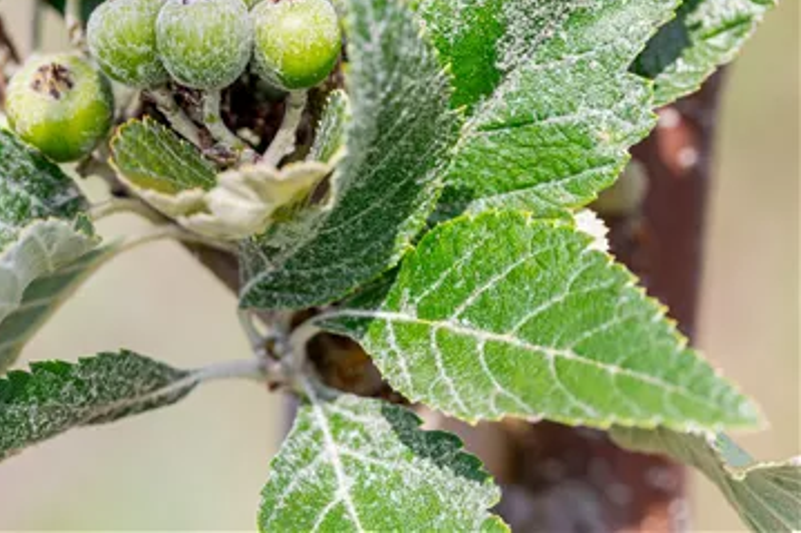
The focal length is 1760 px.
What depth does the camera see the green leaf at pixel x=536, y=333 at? Approximately 6.2 inches.
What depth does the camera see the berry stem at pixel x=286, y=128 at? Approximately 6.7 inches.
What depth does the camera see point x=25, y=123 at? Approximately 7.2 inches.
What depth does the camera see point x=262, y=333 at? Approximately 7.9 inches.
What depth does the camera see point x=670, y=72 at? Approximately 7.5 inches.
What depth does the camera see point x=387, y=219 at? Approximately 6.7 inches.
